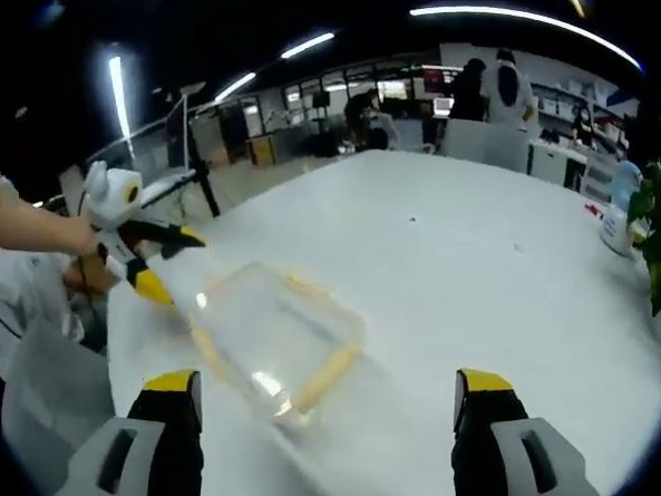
Give me the depth of the point at 284,329. In centimetres, please. Tell me briefly.
26.7cm or so.
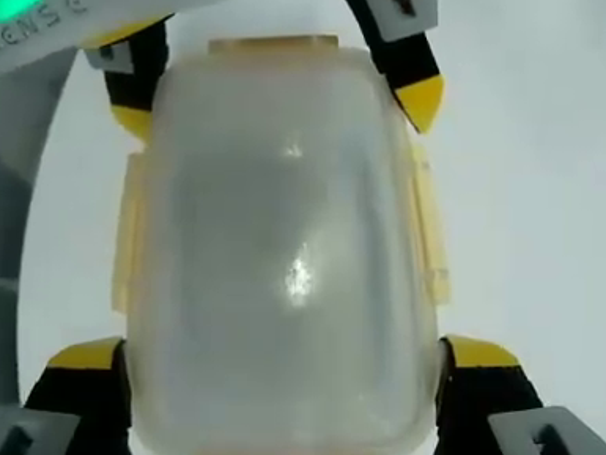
Give me the depth of the point at 183,30. In centimetres, please. Tell me briefly.
23.0cm or so.
